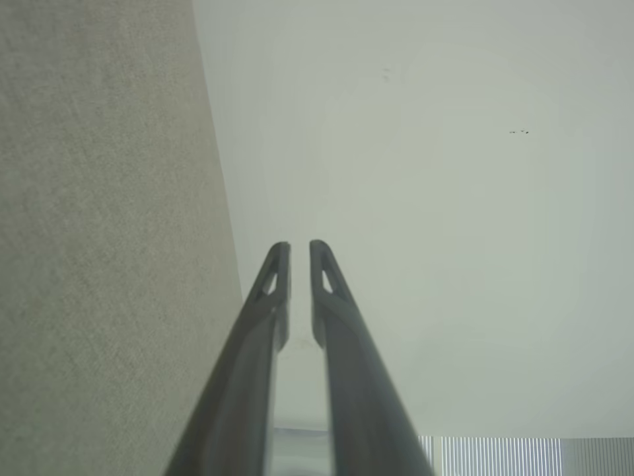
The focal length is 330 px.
Input: Please compute the straight-line distance between the spot at <569, 413> and the spot at <140, 354>.
(1) 1065 mm
(2) 2217 mm
Output: (1)
Input: If I'm looking through this camera, how far away is the spot at <140, 354>?
(1) 962 mm
(2) 599 mm
(3) 232 mm
(4) 372 mm
Output: (3)
Input: What distance is the spot at <259, 37> from the camera at?
(1) 504 mm
(2) 708 mm
(3) 1394 mm
(4) 993 mm
Output: (1)
